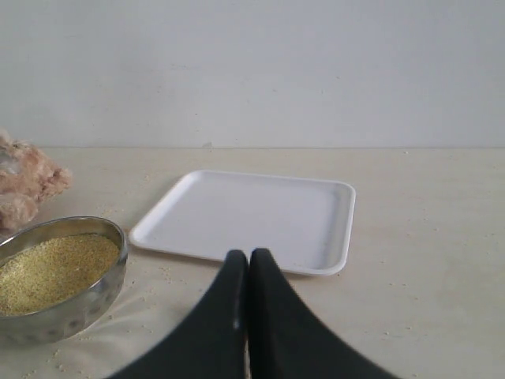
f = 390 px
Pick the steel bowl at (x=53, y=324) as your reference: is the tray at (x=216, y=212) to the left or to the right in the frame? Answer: right
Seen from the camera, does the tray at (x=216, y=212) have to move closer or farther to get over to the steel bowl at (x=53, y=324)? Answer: closer
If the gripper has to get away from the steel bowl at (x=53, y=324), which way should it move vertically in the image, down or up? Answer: up
